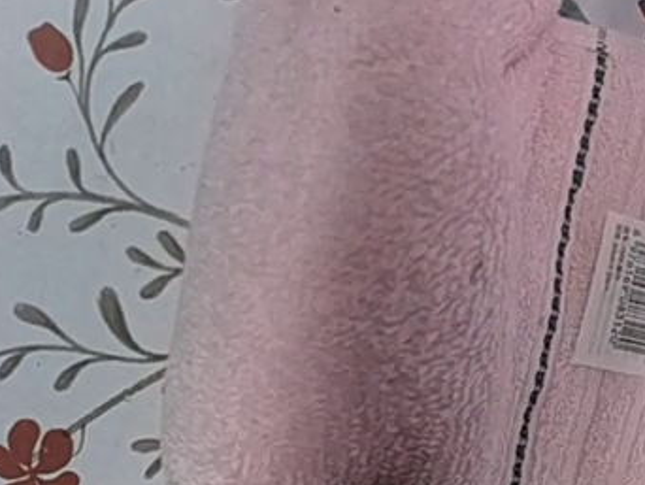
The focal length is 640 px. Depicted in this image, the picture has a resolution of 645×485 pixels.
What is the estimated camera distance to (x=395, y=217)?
8.1cm

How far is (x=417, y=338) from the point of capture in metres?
0.084

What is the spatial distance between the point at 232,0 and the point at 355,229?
63mm

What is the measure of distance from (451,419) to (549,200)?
5.1 cm

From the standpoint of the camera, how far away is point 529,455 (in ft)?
0.377

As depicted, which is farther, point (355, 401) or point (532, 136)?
point (532, 136)

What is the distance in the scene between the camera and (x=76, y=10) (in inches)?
4.32

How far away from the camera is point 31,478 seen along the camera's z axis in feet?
0.342

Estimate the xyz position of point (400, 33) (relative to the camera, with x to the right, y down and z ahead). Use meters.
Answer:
(0.010, -0.027, 0.080)

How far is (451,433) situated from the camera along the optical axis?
0.087m

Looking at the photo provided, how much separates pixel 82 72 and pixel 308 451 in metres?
0.078

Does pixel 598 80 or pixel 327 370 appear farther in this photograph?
pixel 598 80

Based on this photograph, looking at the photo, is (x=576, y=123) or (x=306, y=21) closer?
(x=306, y=21)

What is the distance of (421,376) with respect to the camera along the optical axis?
8.4cm

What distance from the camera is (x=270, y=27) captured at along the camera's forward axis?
8.1 centimetres

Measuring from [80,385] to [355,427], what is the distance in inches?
2.14

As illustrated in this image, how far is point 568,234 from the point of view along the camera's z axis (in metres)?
0.119

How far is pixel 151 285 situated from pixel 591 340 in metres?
0.085

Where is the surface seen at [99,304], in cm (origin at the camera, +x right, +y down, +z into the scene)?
(-4.0, 1.1, 10.9)

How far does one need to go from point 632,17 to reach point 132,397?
0.150m

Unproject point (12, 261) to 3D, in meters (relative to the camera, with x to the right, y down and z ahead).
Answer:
(-0.055, 0.004, 0.105)
